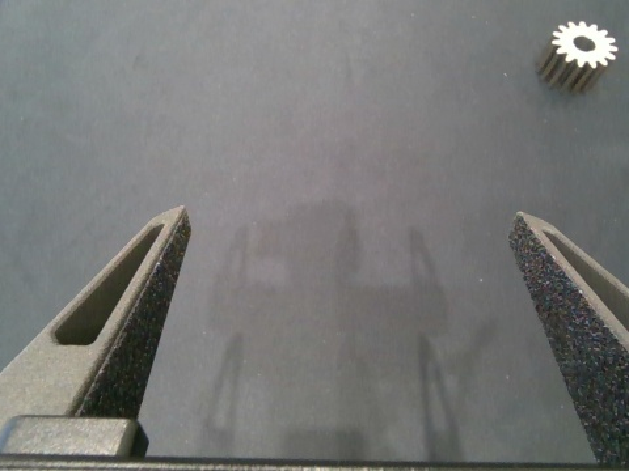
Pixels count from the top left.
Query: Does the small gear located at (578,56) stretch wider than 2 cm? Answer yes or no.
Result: yes
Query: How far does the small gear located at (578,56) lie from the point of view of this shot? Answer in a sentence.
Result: The small gear located at (578,56) is at a depth of 28.3 cm.
